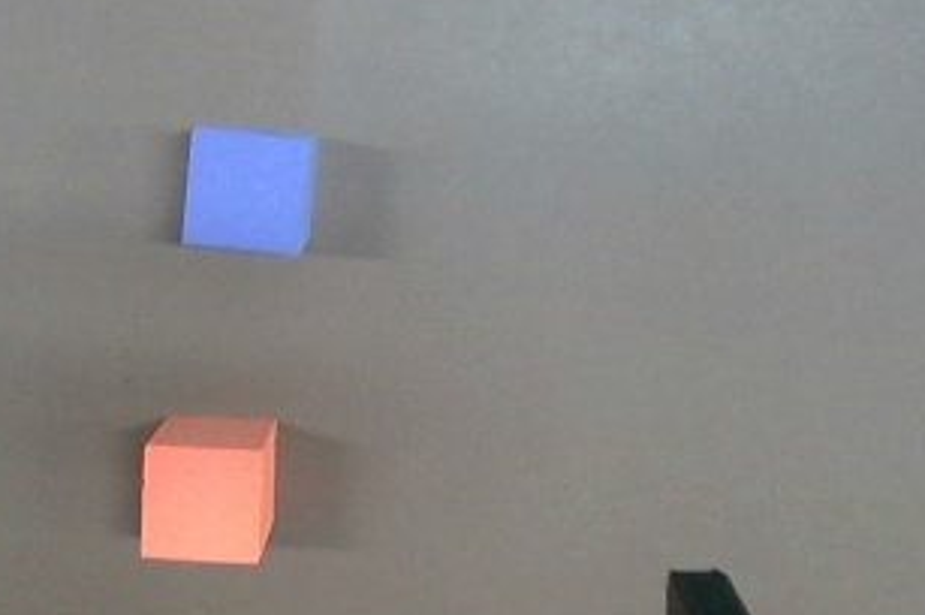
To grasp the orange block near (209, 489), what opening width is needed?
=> 6.9cm
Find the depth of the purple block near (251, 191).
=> 59.2cm
